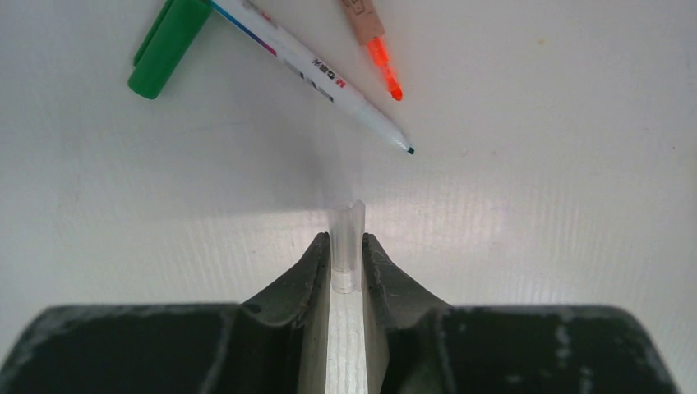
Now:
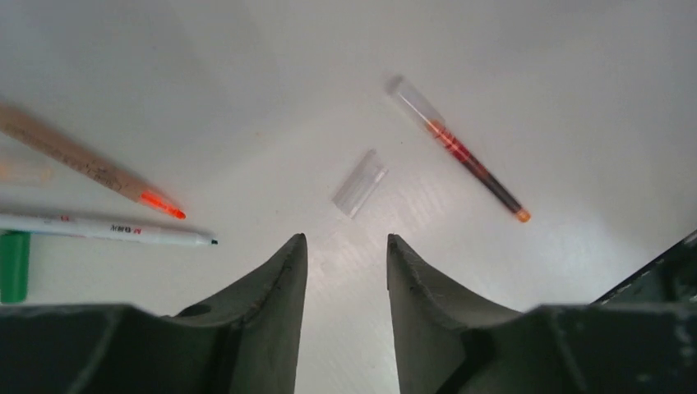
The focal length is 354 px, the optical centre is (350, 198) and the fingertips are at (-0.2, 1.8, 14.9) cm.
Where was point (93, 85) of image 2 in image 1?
out of view
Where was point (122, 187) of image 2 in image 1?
[363, 13]
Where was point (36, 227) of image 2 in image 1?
[228, 5]
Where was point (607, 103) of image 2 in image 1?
out of view
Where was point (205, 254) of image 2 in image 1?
[393, 161]
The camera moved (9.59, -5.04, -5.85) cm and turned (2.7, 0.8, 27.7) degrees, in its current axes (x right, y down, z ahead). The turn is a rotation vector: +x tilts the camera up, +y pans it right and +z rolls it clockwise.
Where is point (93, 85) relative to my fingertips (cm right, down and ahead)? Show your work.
Match in image 1: out of view, so can't triangulate
Estimated depth ≈ 18.3 cm
Right of the camera ≈ -13.5 cm
Down from the camera ≈ -5.9 cm
Offset = (right, down, depth) - fingertips = (-13.5, -5.9, 18.3) - (-0.2, 1.8, 14.9) = (-13.3, -7.7, 3.4) cm
Between the fingers? no
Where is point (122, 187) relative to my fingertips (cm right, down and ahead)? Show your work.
Match in image 1: (363, 13)
Lens distortion: small
Corrected for the turn = (363, 13) rotated by (-2.7, -0.8, -27.7) degrees = (276, 49)
Shift in x = 276 - 122 = 154 px
Pixels from centre = 276 - 350 = -74 px
Depth = (focal length · move right - pixels from centre · move ahead) / shift = (354 · 9.59 - (-74) · (-5.85)) / 154 = (3394.86 - 432.9) / 154 = 2961.96 / 154 = 19.2 cm
Right of the camera = (x - centre x) · depth / focal length = (122 - 350) · 19.2 / 354 = -12.4 cm
Down from the camera = (y - centre y) · depth / focal length = (187 - 198) · 19.2 / 354 = -0.6 cm
Offset = (right, down, depth) - fingertips = (-12.4, -0.6, 19.2) - (-0.2, 1.8, 14.9) = (-12.2, -2.4, 4.3) cm
Between the fingers? no
